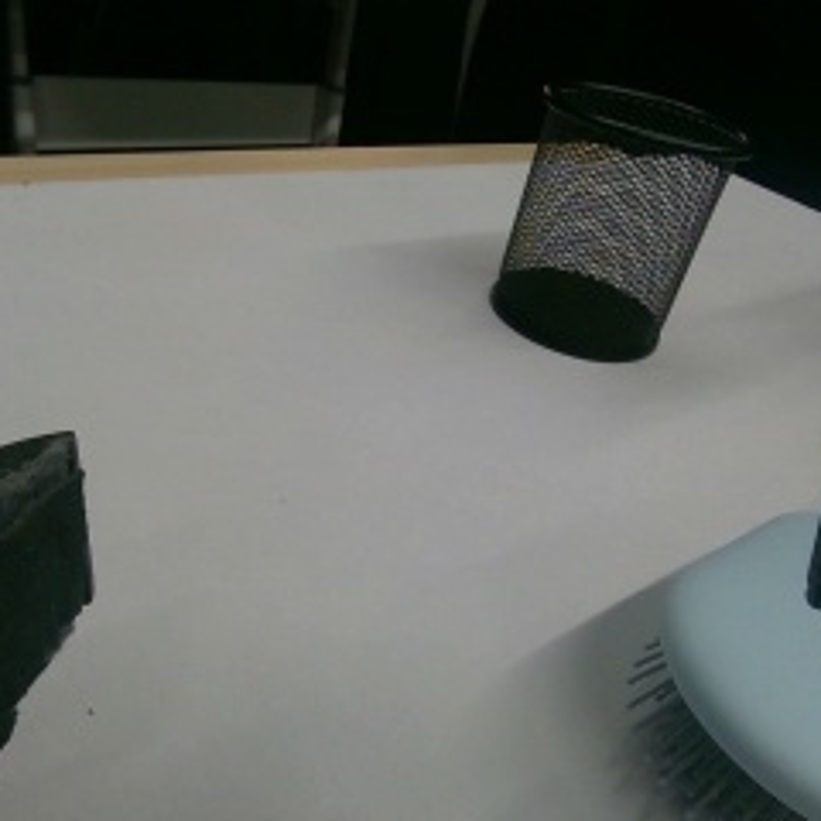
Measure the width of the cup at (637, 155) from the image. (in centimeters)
7.6 centimeters
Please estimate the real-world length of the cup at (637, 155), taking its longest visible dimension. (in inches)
Estimated 4.8 inches.
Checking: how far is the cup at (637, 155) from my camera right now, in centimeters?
Roughly 28.2 centimeters from the viewpoint.
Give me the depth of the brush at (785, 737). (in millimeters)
Around 137 millimeters.
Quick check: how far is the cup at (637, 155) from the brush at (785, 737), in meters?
I get 0.216 meters.
